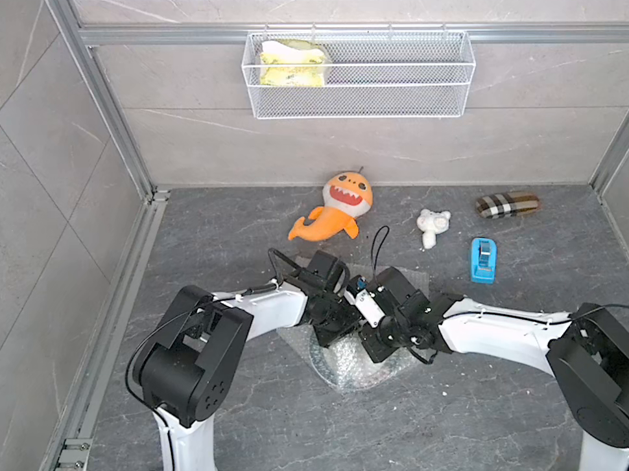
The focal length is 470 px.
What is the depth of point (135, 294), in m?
1.049
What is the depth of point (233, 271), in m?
1.062
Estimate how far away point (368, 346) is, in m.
0.813
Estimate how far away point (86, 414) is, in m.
0.889
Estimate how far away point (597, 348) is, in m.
0.551
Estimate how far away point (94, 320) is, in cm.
104.6
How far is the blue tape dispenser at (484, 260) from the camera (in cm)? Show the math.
Actual size ~ 10.9 cm
Edge pixels: (484, 236), (484, 284)
Apparent size = 284 - 236 = 48 px
Distance = focal length * actual size / apparent size = 470 * 10.9 / 48 = 106.7 cm
